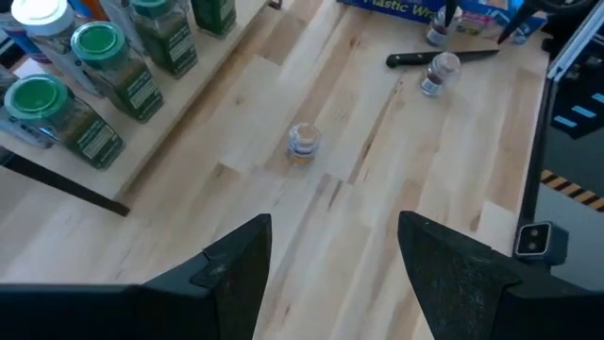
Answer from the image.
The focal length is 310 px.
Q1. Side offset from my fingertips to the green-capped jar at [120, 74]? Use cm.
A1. left: 18.6

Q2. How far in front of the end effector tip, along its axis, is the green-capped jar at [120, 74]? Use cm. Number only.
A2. 20.6

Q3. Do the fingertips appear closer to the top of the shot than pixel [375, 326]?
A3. yes

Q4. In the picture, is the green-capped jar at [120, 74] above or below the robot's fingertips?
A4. above

